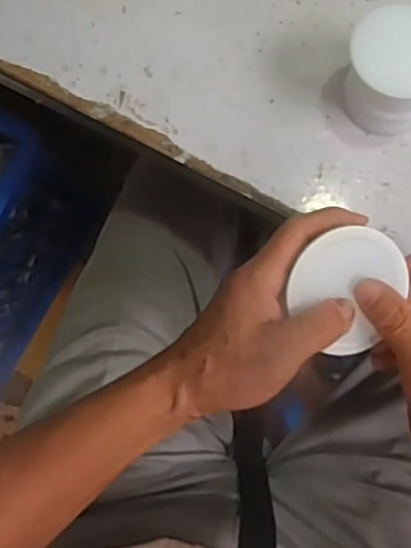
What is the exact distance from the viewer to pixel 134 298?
530 millimetres

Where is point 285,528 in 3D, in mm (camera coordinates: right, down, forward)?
(63, 185, 498)

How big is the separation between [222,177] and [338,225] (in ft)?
0.340

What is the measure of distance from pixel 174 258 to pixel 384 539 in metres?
0.270

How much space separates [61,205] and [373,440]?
0.645m

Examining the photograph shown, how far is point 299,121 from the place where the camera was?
40.9 cm

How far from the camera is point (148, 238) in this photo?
54.6cm

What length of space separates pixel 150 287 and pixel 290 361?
0.235 meters

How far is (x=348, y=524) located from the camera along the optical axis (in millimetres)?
490

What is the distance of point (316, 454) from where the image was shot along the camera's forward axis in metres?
0.521

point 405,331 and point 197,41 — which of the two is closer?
point 405,331

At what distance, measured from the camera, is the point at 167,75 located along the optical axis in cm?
41.9

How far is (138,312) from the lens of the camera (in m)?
0.530

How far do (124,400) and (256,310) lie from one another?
0.083 meters

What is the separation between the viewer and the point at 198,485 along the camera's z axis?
501 mm

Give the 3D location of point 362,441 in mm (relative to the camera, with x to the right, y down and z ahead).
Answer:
(125, 126, 502)

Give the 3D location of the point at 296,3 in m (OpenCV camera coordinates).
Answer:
(0.067, -0.198, 0.414)

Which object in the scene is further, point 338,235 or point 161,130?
point 161,130

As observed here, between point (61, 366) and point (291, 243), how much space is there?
25.3 cm

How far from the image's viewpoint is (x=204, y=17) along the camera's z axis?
418mm
